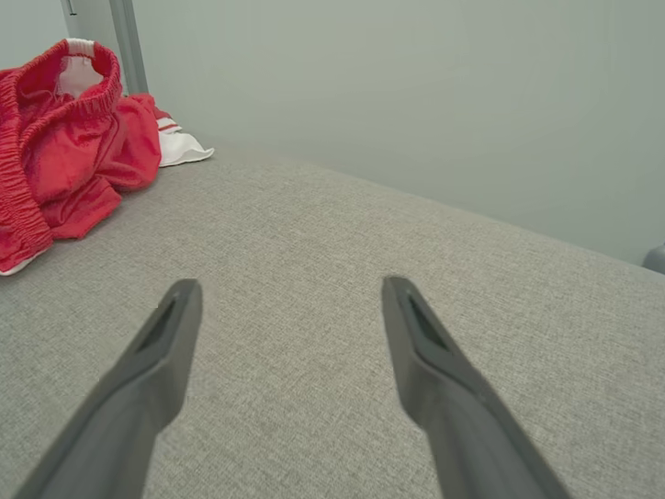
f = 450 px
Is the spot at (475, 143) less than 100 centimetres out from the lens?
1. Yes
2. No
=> 1
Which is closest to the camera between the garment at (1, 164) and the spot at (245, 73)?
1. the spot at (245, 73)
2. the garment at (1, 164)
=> 2
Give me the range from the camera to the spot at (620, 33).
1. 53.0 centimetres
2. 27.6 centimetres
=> 1
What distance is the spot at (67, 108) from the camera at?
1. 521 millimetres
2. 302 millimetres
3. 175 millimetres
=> 2
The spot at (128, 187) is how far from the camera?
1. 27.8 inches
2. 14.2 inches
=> 2
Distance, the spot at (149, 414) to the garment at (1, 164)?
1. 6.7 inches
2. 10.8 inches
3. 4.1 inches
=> 2
